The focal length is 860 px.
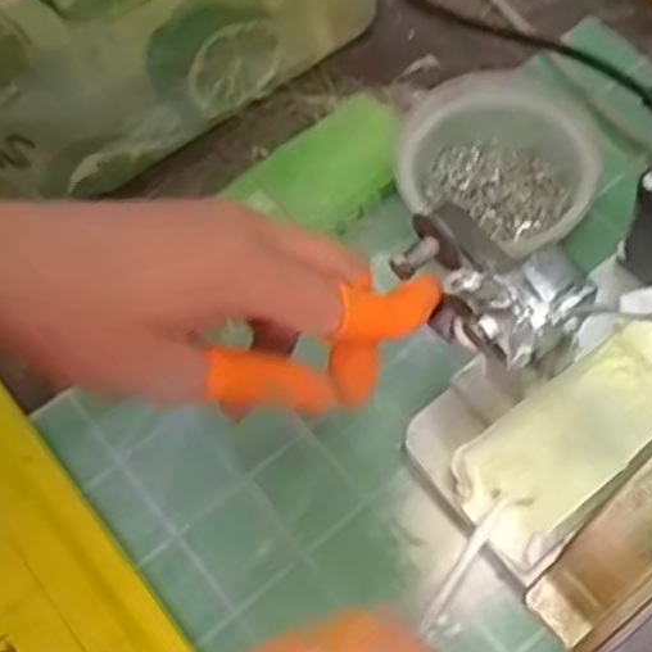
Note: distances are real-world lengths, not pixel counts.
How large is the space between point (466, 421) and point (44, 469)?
0.198 m

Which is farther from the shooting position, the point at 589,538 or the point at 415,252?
the point at 415,252

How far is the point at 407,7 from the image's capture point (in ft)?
1.746

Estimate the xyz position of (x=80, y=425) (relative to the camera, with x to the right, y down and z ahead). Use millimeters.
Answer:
(-120, 51, 447)

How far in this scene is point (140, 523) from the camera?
16.01 inches

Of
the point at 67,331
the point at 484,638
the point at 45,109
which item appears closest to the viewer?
the point at 67,331

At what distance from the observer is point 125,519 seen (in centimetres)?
40.8

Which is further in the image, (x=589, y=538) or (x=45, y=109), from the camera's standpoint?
(x=45, y=109)

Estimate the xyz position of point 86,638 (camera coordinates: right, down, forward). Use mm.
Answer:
(-98, 131, 368)

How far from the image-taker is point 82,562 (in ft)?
1.275

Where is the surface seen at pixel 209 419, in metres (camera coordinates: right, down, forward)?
(-0.054, 0.045, 0.423)

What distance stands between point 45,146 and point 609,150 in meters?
0.297

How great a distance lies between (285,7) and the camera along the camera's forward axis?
478 mm

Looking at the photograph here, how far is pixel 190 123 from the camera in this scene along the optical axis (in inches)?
19.30

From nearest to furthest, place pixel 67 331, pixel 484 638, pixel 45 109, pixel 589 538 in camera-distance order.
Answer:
pixel 589 538 < pixel 67 331 < pixel 484 638 < pixel 45 109

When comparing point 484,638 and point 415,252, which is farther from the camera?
point 484,638

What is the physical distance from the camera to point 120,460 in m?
0.430

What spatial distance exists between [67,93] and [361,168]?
14.7cm

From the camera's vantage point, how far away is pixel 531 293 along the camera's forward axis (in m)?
0.295

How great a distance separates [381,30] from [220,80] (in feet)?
0.362

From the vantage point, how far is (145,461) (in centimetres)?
42.7

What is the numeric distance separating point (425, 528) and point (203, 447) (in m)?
0.114

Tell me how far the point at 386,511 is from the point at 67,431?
16.7cm
